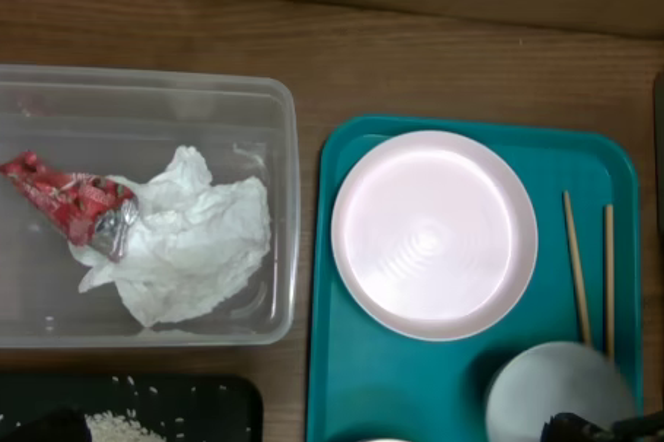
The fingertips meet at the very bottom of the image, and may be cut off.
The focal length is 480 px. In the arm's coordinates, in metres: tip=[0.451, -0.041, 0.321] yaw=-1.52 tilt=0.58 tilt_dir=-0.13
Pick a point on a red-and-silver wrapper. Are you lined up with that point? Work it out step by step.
Red-and-silver wrapper: pixel (88, 204)
Spot straight below the gripper: (271, 344)
Offset right in the image ≈ -0.142 m
Offset up in the image ≈ 0.106 m
Image right, in the arm's axes = (cos(yaw), sin(yaw)) = (cos(-1.52), sin(-1.52)) = (0.051, -0.999)
Image up, in the arm's axes = (-sin(yaw), cos(yaw)) = (0.999, 0.051)
Move = offset right · image right + offset up · image up = -0.142 · (0.051, -0.999) + 0.106 · (0.999, 0.051) = (0.099, 0.147) m
Goal = tip + move = (0.451, -0.041) + (0.099, 0.147) = (0.550, 0.106) m
Length of the move = √(0.099² + 0.147²) = 0.177 m
Lined up (within 0.02 m)? 0.177 ≥ 0.02, so no
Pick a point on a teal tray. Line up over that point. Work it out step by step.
Teal tray: pixel (396, 385)
Spot straight below the gripper: (271, 344)
Offset right in the image ≈ 0.109 m
Offset up in the image ≈ -0.036 m
Image right, in the arm's axes = (cos(yaw), sin(yaw)) = (cos(-1.52), sin(-1.52)) = (0.051, -0.999)
Image up, in the arm's axes = (-sin(yaw), cos(yaw)) = (0.999, 0.051)
Move = offset right · image right + offset up · image up = 0.109 · (0.051, -0.999) + (-0.036) · (0.999, 0.051) = (-0.030, -0.111) m
Goal = tip + move = (0.451, -0.041) + (-0.030, -0.111) = (0.421, -0.152) m
Length of the move = √((-0.030)² + (-0.111)²) = 0.115 m
Lined up already (within 0.02 m)? 0.115 ≥ 0.02, so no
